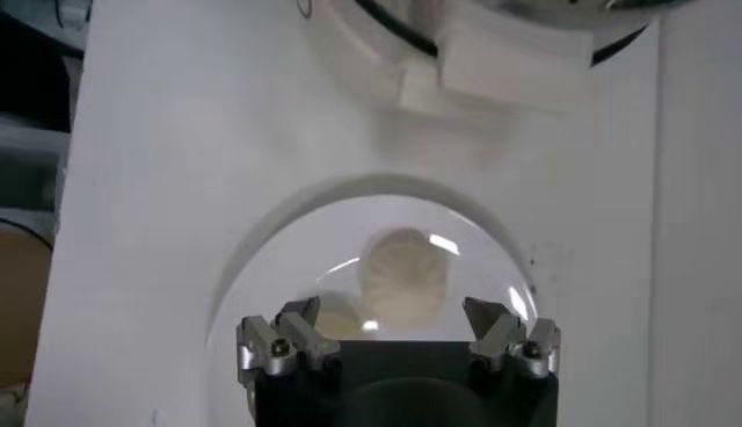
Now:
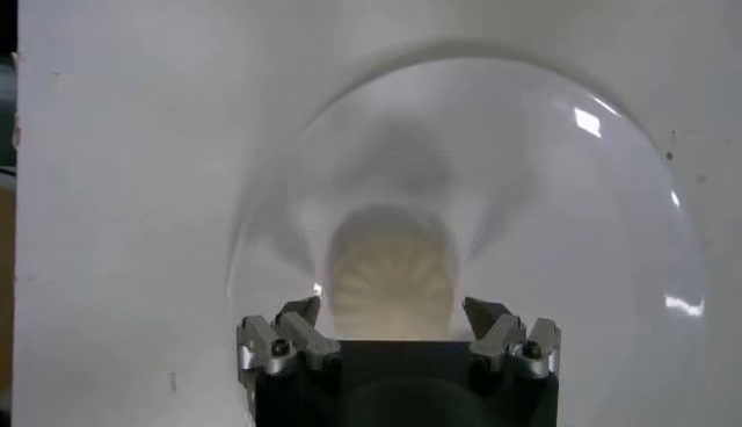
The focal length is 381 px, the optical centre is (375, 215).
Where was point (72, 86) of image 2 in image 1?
[102, 191]
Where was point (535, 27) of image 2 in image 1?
[439, 167]
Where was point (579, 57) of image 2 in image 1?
[470, 189]
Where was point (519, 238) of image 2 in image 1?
[422, 316]
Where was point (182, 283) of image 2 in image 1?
[169, 341]
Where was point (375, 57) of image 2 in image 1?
[325, 182]
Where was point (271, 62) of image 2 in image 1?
[251, 182]
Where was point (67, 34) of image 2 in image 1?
[104, 154]
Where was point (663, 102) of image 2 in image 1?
[528, 222]
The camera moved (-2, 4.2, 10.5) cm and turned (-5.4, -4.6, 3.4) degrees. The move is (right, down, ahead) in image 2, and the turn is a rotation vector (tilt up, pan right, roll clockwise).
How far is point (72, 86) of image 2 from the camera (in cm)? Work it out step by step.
In image 1: (102, 191)
Lens distortion: small
Corrected for the turn = (102, 191) rotated by (5.4, 4.6, -3.4) degrees = (142, 172)
Shift in y = 172 − 86 = 86 px
Pixels from centre = 172 − 215 = -43 px
Depth = (focal length × move down − pixels from centre × move ahead) / shift = (381 × 4.2 − (-43) × 10.5) / 86 = (1600.2 − (-451.5)) / 86 = 2051.7 / 86 = 23.9 cm
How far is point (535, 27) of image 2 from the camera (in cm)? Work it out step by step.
In image 1: (439, 167)
Lens distortion: small
Corrected for the turn = (439, 167) rotated by (5.4, 4.6, -3.4) degrees = (468, 124)
Shift in y = 124 − 27 = 97 px
Pixels from centre = 124 − 215 = -91 px
Depth = (focal length × move down − pixels from centre × move ahead) / shift = (381 × 4.2 − (-91) × 10.5) / 97 = (1600.2 − (-955.5)) / 97 = 2555.7 / 97 = 26.3 cm
